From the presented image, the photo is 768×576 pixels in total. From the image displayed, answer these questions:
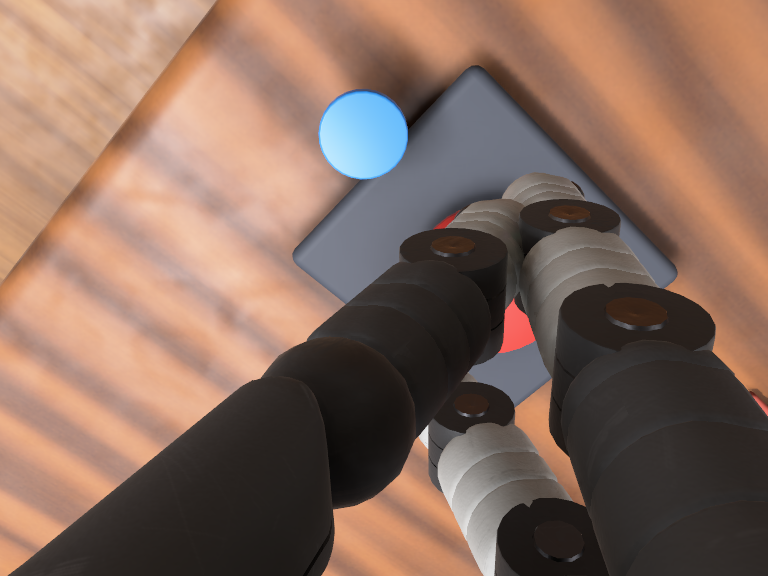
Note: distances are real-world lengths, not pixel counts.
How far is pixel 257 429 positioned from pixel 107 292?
0.27 meters

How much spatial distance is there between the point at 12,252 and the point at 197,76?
991 millimetres

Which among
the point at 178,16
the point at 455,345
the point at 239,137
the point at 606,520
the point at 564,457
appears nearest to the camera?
the point at 606,520

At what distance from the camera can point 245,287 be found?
30.9 centimetres

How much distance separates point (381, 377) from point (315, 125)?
0.22 m

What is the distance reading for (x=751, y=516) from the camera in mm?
52

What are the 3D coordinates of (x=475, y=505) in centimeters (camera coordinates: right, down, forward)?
(1.5, 3.5, 11.0)

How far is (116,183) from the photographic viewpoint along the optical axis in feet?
0.94

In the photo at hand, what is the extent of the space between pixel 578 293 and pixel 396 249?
0.20m

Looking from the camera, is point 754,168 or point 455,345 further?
point 754,168

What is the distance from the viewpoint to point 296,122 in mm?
275

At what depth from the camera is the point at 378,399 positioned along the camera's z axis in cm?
7.2

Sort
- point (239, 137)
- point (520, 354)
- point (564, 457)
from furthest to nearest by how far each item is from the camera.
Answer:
point (564, 457) → point (520, 354) → point (239, 137)

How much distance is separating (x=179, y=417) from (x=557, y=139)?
0.22 meters

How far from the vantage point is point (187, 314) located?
31.5 centimetres

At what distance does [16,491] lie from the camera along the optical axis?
363 mm

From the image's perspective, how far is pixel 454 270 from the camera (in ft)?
0.31

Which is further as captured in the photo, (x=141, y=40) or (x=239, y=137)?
(x=141, y=40)

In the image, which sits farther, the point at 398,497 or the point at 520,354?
the point at 398,497

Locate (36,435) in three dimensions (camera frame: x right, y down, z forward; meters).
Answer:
(-0.176, 0.075, 0.346)

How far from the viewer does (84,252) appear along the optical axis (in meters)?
0.30

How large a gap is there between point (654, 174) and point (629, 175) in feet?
0.03

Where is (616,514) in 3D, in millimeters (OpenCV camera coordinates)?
(21, 20, 61)
